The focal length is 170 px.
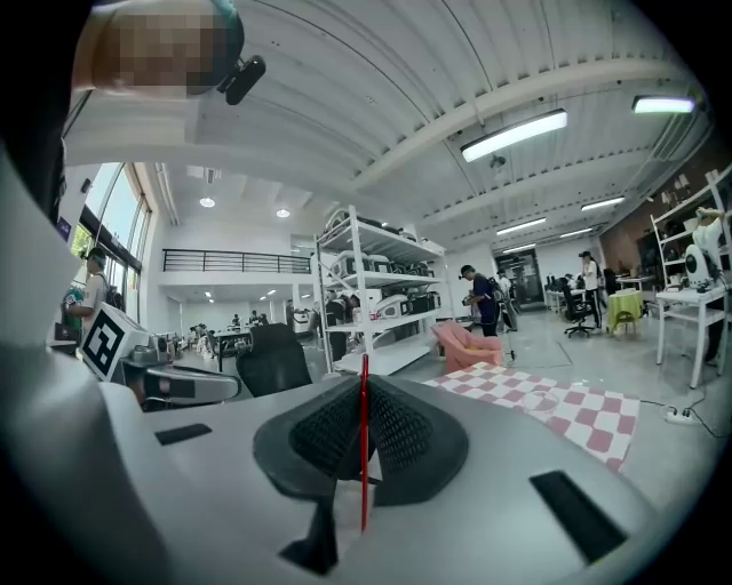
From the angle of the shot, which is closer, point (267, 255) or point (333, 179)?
point (333, 179)

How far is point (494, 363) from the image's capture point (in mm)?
1344

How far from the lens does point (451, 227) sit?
159.48 inches

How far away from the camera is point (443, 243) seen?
4.85 metres

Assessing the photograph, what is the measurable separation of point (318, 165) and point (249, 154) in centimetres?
80.4

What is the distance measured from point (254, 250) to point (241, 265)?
29.73 inches

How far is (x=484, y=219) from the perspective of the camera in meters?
3.61

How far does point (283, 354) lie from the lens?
3.456ft

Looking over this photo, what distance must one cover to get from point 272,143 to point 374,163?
1190mm

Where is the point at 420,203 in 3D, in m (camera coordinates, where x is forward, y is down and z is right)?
(2.935, -1.633, 1.028)

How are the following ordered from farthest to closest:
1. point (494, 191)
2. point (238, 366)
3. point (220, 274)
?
point (220, 274) > point (494, 191) > point (238, 366)

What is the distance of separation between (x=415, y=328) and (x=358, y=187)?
2.69 meters

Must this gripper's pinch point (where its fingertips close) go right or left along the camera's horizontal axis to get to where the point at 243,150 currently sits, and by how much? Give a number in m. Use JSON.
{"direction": "left", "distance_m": 1.235}

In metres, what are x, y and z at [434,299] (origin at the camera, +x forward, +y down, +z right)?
(2.408, 0.128, 1.003)

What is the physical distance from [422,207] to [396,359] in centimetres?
283.0

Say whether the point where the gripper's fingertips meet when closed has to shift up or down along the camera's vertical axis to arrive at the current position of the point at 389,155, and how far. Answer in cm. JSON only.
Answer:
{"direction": "up", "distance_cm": 161.4}

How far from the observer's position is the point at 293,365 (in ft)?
3.55

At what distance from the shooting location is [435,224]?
3.44 metres

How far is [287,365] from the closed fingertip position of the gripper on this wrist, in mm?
1163

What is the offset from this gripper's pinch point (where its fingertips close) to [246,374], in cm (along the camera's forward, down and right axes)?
(72.0, 42.9, -68.1)

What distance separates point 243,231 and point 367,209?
576.2 cm

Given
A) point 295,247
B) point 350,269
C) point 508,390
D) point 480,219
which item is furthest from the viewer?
point 295,247

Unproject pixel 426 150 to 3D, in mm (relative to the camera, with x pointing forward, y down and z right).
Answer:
(1669, -1701, 732)

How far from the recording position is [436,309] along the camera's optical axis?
7.683 ft

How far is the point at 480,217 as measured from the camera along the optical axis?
3500 mm

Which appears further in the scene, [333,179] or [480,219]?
[480,219]

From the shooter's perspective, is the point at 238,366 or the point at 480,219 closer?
the point at 238,366
